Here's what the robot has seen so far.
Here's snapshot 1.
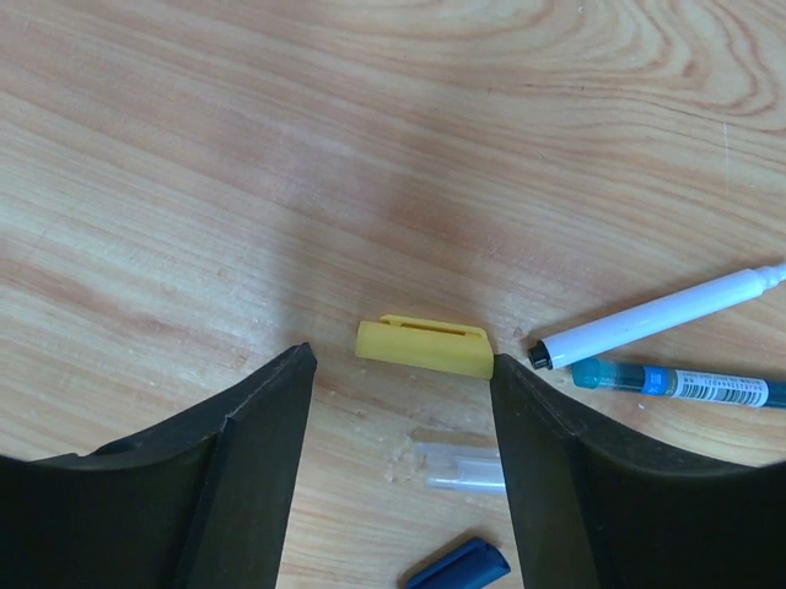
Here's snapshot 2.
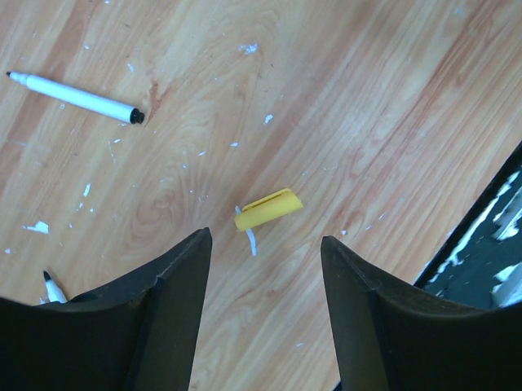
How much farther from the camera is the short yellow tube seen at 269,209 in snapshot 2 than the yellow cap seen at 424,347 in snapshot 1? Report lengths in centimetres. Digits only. 5
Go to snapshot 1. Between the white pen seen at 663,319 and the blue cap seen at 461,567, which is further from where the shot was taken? blue cap
